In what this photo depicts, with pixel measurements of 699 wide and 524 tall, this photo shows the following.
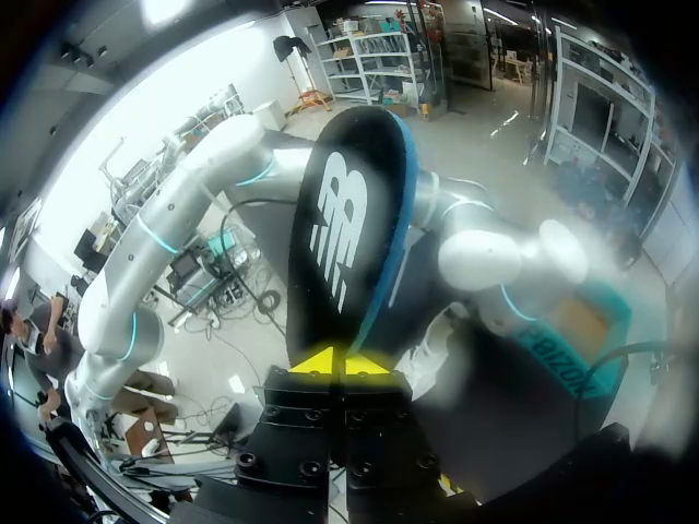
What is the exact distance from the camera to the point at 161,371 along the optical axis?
162.7cm

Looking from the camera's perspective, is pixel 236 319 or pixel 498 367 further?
pixel 236 319

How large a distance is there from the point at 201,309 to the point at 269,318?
2.622ft

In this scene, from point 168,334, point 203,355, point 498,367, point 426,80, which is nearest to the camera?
point 498,367

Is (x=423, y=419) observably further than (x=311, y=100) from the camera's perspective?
No

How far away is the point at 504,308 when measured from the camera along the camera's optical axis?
266 mm

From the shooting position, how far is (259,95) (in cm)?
336.2

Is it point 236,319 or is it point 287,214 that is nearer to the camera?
point 287,214

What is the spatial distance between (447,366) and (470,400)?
0.394 ft

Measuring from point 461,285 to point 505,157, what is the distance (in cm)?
279.3

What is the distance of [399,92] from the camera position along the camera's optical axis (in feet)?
8.815

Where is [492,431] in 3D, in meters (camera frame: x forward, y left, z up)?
(0.380, -0.387, -0.432)

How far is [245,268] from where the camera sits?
6.510 feet

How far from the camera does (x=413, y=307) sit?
2.108ft

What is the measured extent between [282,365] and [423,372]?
120.4cm

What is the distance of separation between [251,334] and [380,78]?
4.618 meters

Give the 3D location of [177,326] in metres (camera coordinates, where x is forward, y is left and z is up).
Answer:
(1.872, 1.697, -0.642)

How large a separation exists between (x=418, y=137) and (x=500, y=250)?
2.995 metres

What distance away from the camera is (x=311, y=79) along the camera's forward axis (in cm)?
368.9

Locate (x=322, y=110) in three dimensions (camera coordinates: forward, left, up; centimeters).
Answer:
(397.1, 40.1, 316.3)

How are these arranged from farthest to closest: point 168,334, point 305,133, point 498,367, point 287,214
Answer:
1. point 305,133
2. point 168,334
3. point 287,214
4. point 498,367

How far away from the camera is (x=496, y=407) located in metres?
0.413

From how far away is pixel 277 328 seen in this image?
1.597 metres
